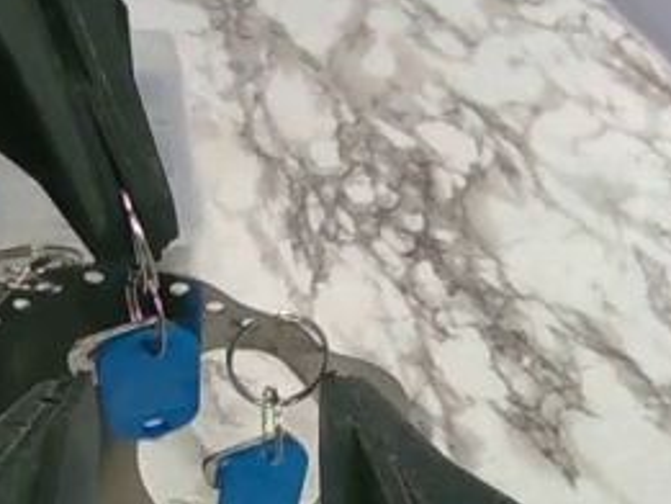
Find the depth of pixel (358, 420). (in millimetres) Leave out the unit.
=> 123
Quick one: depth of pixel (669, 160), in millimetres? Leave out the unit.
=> 845
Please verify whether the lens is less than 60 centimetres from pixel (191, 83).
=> No
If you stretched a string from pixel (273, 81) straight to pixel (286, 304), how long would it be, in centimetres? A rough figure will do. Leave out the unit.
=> 22
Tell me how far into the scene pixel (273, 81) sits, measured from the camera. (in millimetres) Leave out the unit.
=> 810
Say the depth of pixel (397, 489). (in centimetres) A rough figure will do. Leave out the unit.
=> 10
